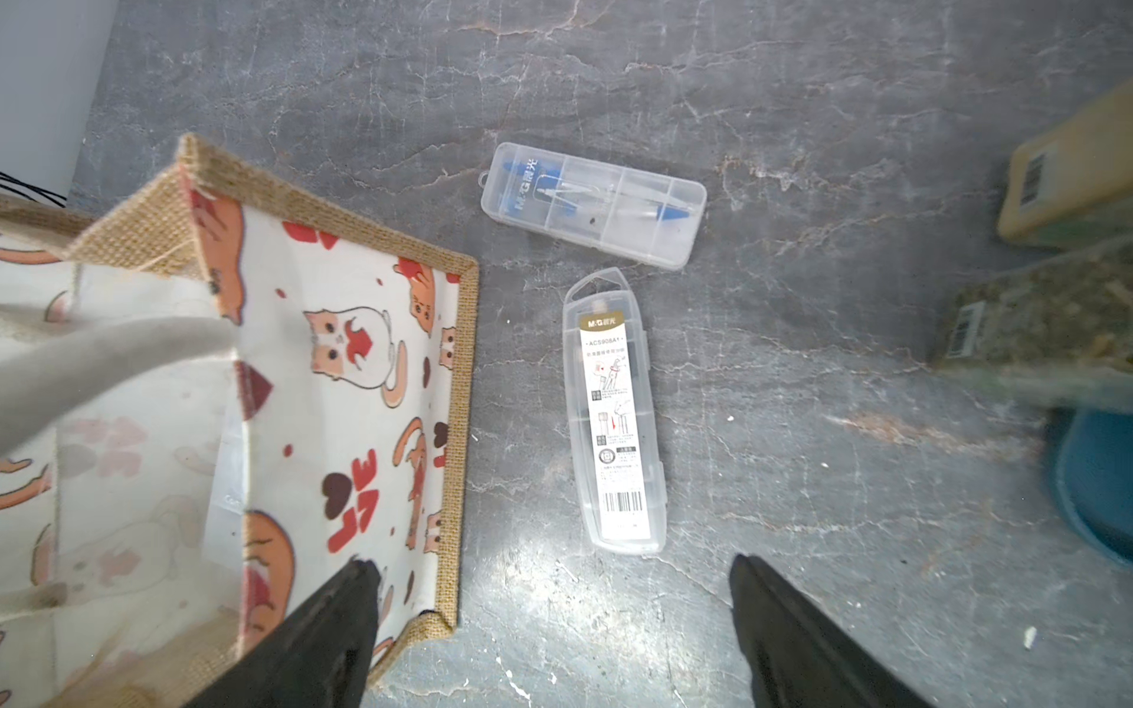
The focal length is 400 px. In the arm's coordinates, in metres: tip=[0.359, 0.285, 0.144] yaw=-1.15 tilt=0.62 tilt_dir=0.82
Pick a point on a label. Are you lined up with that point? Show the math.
Label: pixel (623, 512)
Going straight down, the gripper lands at: (618, 481)
Offset right in the picture ≈ 0.002 m
Offset up in the picture ≈ -0.015 m
Picture right, in the arm's axes = (cos(yaw), sin(yaw)) = (cos(-1.15), sin(-1.15)) = (0.408, -0.913)
Picture up, in the arm's axes = (-sin(yaw), cos(yaw)) = (0.913, 0.408)
Move = offset right × picture right + offset up × picture up = 0.002 × (0.408, -0.913) + (-0.015) × (0.913, 0.408) = (-0.013, -0.008) m
Goal = tip + move = (0.359, 0.285) + (-0.013, -0.008) = (0.346, 0.277) m
Length of the move = √((-0.013)² + (-0.008)²) = 0.015 m
Lined up (within 0.02 m)? 0.015 < 0.02, so yes
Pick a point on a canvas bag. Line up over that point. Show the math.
Canvas bag: pixel (332, 411)
Going straight down, the gripper lands at: (618, 481)
Offset right in the picture ≈ -0.102 m
Offset up in the picture ≈ 0.035 m
Picture right, in the arm's axes = (cos(yaw), sin(yaw)) = (cos(-1.15), sin(-1.15)) = (0.408, -0.913)
Picture up, in the arm's axes = (-sin(yaw), cos(yaw)) = (0.913, 0.408)
Move = offset right × picture right + offset up × picture up = -0.102 × (0.408, -0.913) + 0.035 × (0.913, 0.408) = (-0.010, 0.107) m
Goal = tip + move = (0.359, 0.285) + (-0.010, 0.107) = (0.349, 0.392) m
Length of the move = √((-0.010)² + 0.107²) = 0.107 m
Lined up already (within 0.02 m)? 0.107 ≥ 0.02, so no
